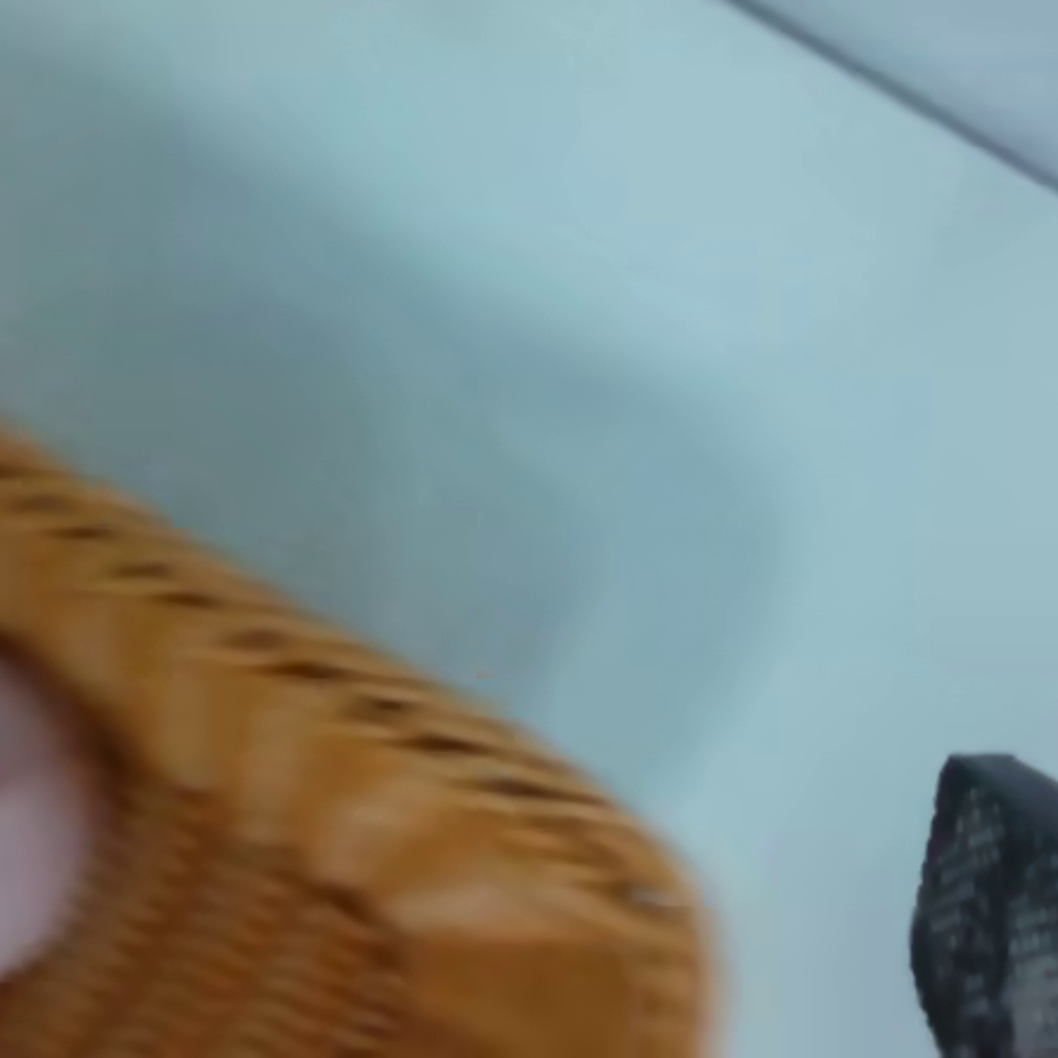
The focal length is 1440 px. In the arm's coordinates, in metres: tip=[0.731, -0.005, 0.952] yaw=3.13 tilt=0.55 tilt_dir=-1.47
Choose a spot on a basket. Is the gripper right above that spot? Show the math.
Basket: at (349, 867)
Going straight down, the gripper lands at: (369, 772)
Gap right in the image: about -0.005 m
Gap up in the image: about -0.022 m
Image right, in the arm's axes = (cos(yaw), sin(yaw)) = (cos(3.13), sin(3.13)) = (-1.000, 0.012)
Image up, in the arm's axes = (-sin(yaw), cos(yaw)) = (-0.012, -1.000)
Move = gap right * image right + gap up * image up = -0.005 * (-1.000, 0.012) + (-0.022) * (-0.012, -1.000) = (0.005, 0.022) m
Goal = tip + move = (0.731, -0.005) + (0.005, 0.022) = (0.736, 0.017) m
Distance to move = sqrt(0.005^2 + 0.022^2) = 0.023 m
Lined up (within 0.02 m)? 0.023 >= 0.02, so no
